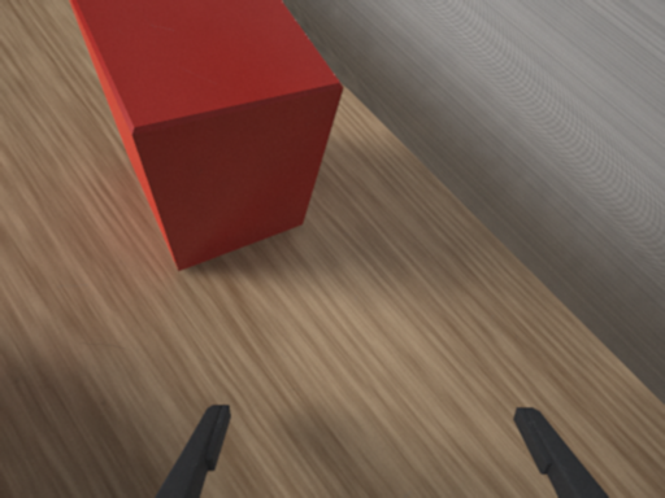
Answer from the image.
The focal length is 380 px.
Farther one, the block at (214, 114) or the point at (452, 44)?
point at (452, 44)

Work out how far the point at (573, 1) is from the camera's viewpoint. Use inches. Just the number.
12.4

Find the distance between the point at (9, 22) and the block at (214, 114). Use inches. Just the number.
6.4

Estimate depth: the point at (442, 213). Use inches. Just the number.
6.7

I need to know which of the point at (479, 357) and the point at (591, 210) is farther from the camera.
point at (591, 210)

